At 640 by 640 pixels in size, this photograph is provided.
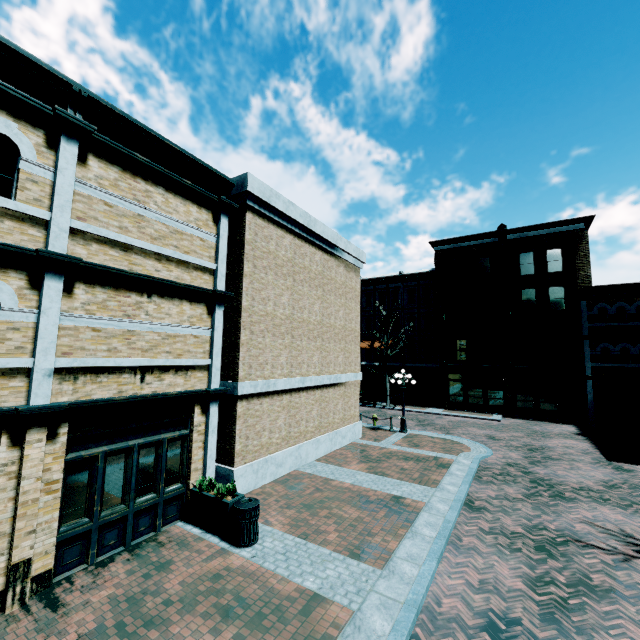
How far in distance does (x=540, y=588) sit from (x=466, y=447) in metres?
10.5

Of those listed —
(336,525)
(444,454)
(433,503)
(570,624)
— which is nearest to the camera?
(570,624)

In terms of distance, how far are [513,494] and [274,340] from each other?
9.77m

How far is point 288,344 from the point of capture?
1258 cm

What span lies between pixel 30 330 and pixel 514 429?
24480 millimetres

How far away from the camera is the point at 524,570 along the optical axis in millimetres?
6934

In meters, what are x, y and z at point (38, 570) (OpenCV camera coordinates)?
(-5.17, 4.60, 5.88)

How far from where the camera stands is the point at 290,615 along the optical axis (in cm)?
546

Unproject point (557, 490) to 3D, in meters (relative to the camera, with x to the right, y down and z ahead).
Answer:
(8.34, 5.99, 11.23)

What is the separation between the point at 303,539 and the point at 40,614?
4916 millimetres

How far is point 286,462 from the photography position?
1200cm

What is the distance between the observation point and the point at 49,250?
19.4ft

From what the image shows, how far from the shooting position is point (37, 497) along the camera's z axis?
228 inches

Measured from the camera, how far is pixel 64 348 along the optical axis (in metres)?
6.36

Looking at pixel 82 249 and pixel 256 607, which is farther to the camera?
pixel 82 249

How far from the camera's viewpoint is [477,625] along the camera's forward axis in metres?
5.48

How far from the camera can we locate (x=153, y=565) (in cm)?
668

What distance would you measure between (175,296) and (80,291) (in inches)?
85.0

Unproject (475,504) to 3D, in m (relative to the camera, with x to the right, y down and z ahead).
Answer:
(4.87, 5.78, 10.02)

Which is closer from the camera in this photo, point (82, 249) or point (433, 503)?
point (82, 249)

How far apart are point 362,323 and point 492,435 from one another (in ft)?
66.0

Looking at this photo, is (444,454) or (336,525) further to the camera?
(444,454)

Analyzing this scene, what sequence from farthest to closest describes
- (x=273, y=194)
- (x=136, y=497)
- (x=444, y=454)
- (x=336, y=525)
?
(x=444, y=454) → (x=273, y=194) → (x=336, y=525) → (x=136, y=497)
